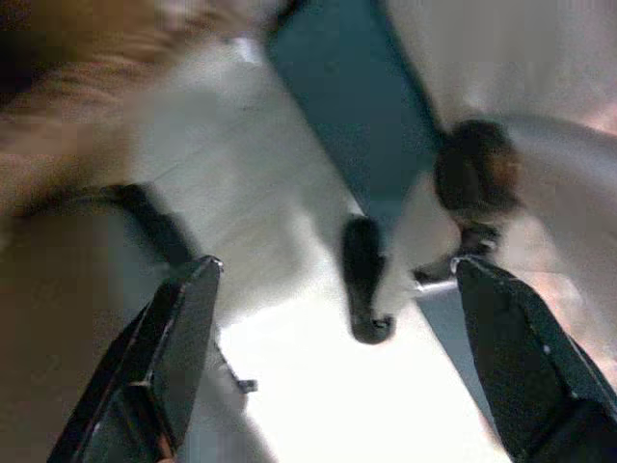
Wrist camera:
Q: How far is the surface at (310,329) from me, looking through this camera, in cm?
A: 58.6 cm
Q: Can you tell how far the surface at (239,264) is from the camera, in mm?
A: 553 mm
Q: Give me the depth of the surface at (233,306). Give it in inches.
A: 21.5 in
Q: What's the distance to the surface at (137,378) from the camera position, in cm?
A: 6.6 cm
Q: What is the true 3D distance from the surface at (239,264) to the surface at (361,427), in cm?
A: 30.8 cm
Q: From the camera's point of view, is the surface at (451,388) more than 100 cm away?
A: no
